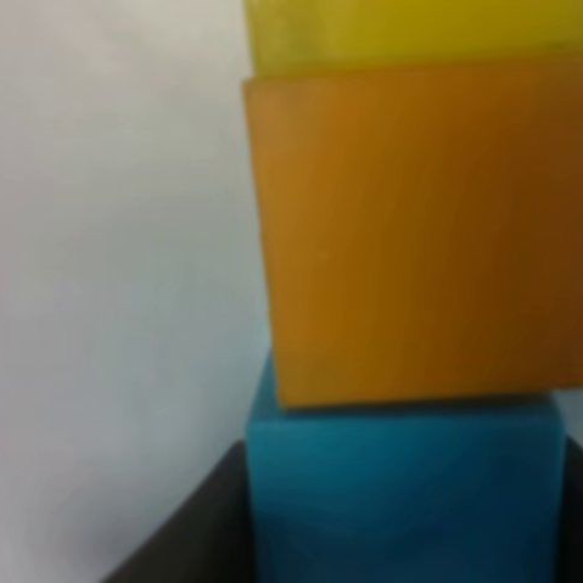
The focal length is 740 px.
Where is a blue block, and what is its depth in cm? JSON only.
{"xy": [402, 487], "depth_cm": 9.7}
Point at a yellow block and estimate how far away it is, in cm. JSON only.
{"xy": [432, 23], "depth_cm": 7.7}
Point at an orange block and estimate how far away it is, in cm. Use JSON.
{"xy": [425, 231], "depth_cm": 8.4}
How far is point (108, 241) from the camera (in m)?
0.122
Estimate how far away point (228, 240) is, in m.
0.123
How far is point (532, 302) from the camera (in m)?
0.087
